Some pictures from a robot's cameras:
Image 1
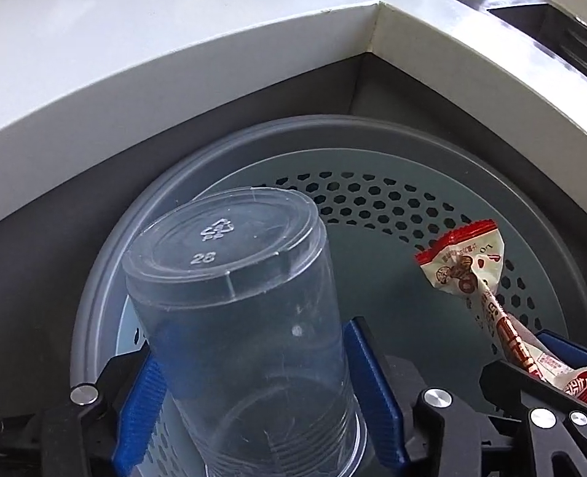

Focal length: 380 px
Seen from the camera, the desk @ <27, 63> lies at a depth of 114 mm.
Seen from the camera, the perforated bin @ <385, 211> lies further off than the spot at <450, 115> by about 49 mm.
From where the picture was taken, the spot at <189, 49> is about 130 mm away.
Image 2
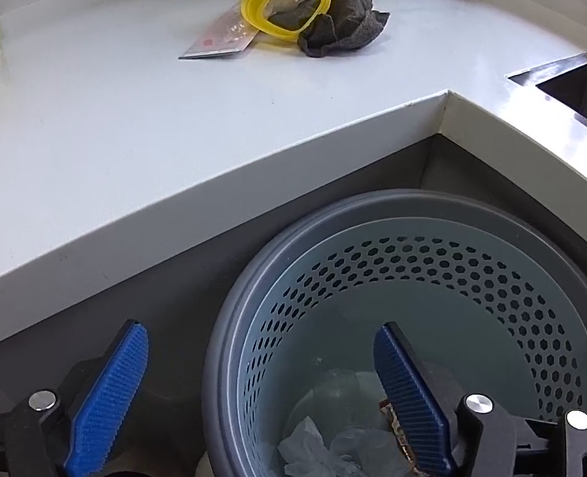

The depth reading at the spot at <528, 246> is 243 mm.
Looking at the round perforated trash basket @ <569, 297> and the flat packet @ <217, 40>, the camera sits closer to the round perforated trash basket.
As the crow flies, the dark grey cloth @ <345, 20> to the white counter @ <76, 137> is 218 mm.
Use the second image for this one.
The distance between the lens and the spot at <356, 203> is 248 mm.
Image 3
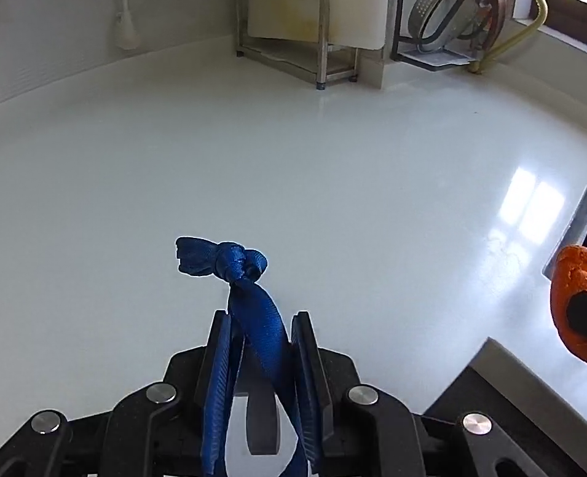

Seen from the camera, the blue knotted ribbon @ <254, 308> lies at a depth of 124 mm.
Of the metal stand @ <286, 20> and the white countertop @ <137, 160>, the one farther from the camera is the metal stand.
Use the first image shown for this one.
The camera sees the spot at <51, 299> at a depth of 168 mm.
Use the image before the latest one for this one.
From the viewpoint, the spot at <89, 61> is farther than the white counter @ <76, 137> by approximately 90 mm.
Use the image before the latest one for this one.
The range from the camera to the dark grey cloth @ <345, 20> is 263 mm.
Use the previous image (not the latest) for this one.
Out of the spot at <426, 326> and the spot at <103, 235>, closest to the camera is the spot at <103, 235>.
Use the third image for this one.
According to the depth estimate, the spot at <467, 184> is 351 mm from the camera.
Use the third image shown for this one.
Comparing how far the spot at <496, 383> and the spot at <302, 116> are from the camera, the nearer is the spot at <496, 383>.
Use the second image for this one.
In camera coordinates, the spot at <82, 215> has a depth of 143 mm.
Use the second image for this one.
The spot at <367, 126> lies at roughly 210 mm from the camera.
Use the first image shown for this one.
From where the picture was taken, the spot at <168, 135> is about 160 mm away.
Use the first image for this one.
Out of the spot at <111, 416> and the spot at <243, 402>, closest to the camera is the spot at <111, 416>.
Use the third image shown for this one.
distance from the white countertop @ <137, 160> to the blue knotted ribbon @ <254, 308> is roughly 290 mm
